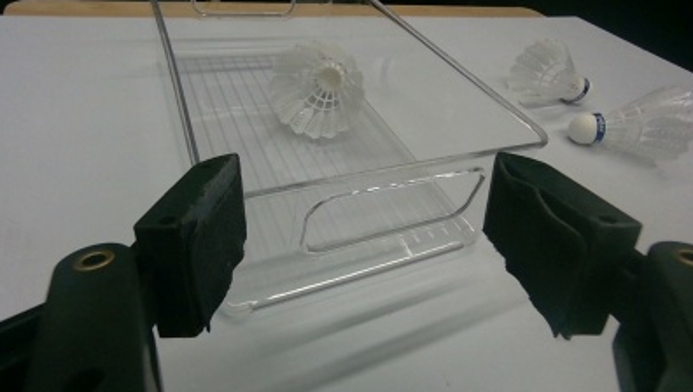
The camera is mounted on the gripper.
farther from camera (pixel (562, 32) vs pixel (380, 237))	pixel (562, 32)
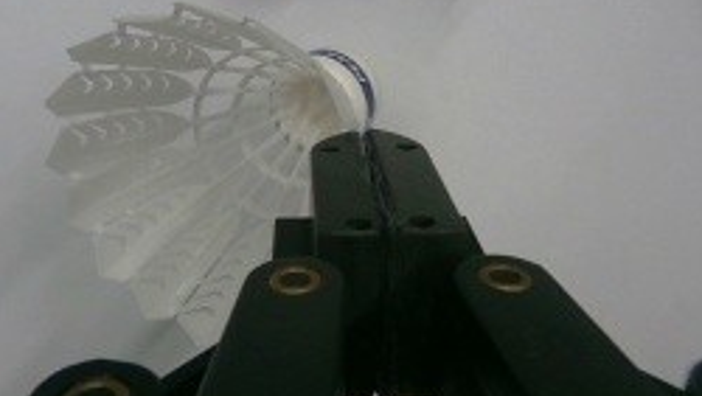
farther from camera (pixel (369, 352) vs pixel (636, 96))	pixel (636, 96)
